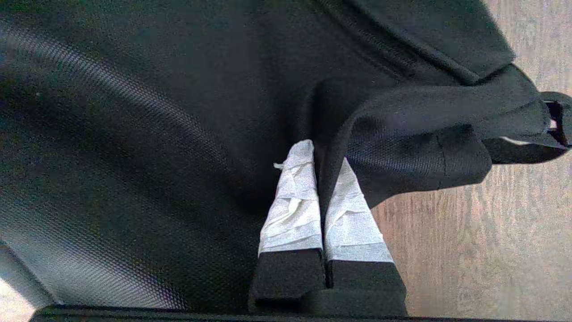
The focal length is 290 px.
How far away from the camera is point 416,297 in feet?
1.516

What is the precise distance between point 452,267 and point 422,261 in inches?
2.47

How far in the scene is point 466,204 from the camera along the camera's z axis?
0.442 m

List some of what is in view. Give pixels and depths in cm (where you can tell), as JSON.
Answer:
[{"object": "cuff", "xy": [446, 161]}, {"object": "floor", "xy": [492, 245], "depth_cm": 47.5}, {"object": "black garment", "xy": [178, 112]}]

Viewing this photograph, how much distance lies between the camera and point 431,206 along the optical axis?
1.404 ft

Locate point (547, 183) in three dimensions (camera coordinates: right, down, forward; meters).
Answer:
(0.415, 0.031, 0.470)

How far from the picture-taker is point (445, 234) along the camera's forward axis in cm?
44.6

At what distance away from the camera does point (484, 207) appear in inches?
17.80

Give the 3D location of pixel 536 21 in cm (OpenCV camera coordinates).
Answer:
(33.2, -19.3, 39.4)

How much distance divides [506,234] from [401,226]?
201 millimetres

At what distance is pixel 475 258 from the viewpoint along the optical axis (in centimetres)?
47.3

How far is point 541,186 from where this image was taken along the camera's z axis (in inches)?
18.44

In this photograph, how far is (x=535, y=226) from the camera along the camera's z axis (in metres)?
0.487

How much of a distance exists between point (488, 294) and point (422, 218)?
21.7 centimetres

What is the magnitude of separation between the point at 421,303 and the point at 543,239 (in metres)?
0.242
